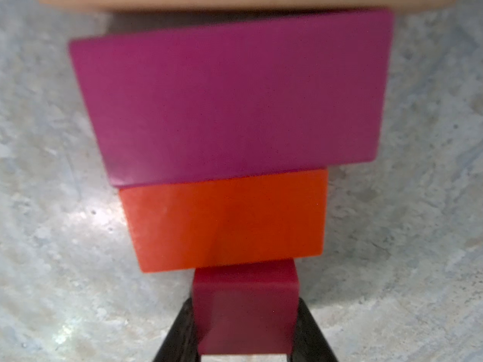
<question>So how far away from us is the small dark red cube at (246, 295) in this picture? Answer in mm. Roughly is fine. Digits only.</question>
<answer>75</answer>
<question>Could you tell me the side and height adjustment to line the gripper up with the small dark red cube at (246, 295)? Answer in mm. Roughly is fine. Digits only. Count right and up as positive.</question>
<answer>[1, 27]</answer>
